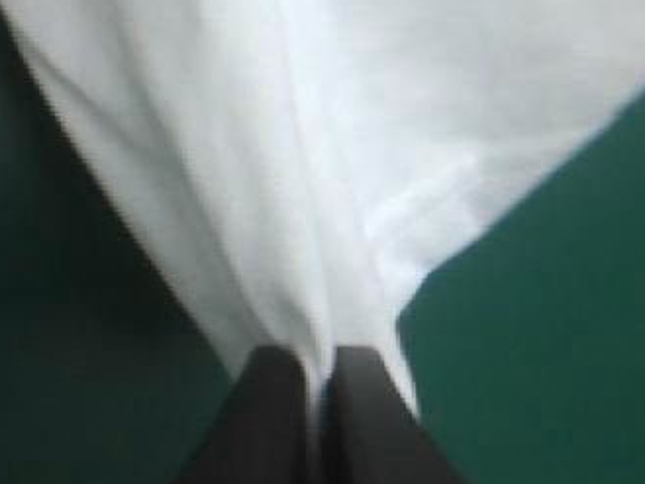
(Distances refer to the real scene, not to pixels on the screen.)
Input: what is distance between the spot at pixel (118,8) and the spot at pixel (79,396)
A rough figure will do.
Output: It's about 73 millimetres.
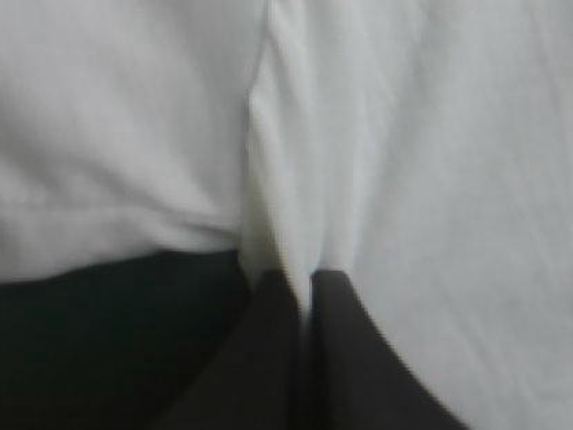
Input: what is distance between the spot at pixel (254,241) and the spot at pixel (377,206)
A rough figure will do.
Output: It's about 24 millimetres.
